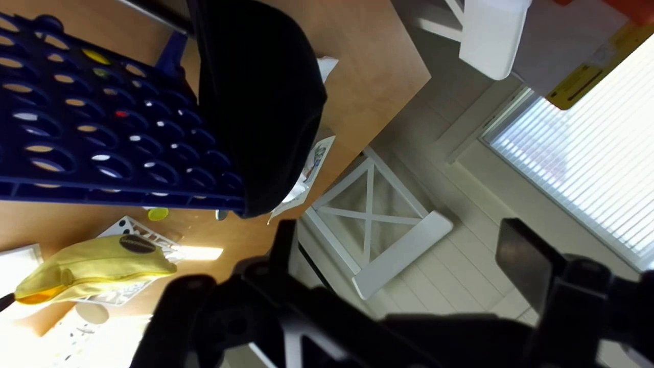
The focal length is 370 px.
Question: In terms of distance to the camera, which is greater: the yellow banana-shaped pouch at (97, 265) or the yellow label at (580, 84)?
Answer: the yellow label

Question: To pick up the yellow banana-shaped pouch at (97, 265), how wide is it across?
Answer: 8.5 cm

